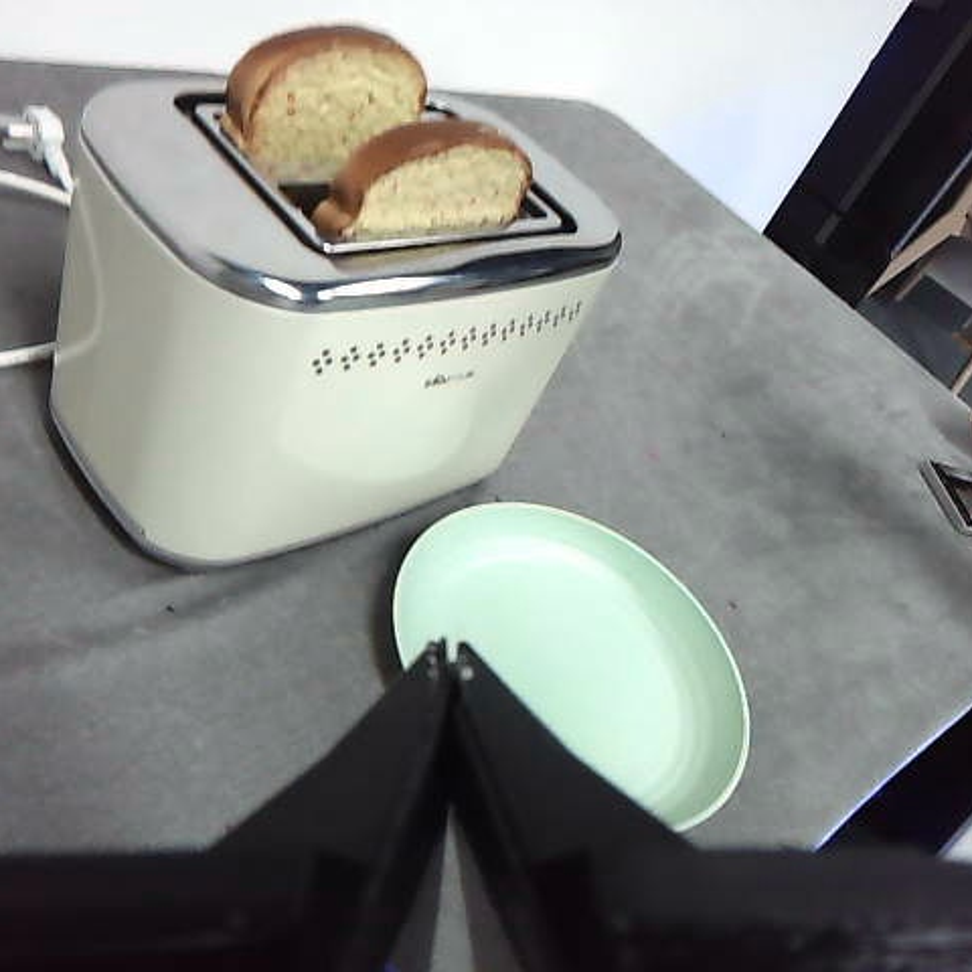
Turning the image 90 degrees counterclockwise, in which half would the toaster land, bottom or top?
bottom
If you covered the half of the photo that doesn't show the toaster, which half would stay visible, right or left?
left
